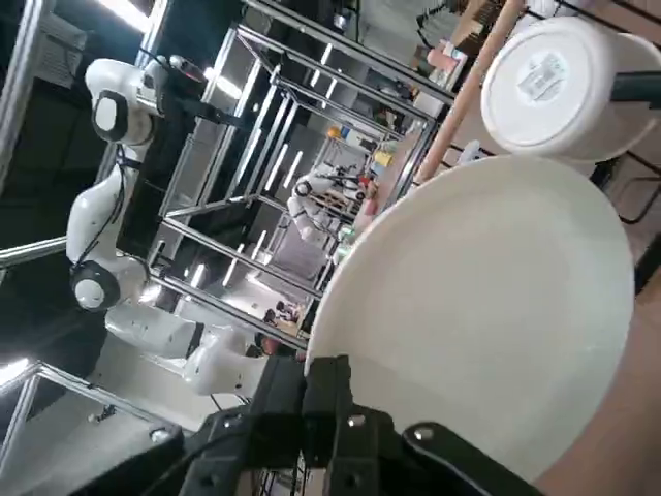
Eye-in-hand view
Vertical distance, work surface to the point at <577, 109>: 12.1 centimeters.
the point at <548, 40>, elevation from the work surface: 15.1 centimeters.
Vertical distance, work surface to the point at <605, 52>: 12.5 centimeters.
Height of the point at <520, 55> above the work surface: 15.9 centimeters.
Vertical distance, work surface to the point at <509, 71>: 15.9 centimeters.
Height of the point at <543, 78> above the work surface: 14.2 centimeters.
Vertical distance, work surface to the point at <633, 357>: 0.0 centimeters.
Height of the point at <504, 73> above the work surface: 16.1 centimeters.
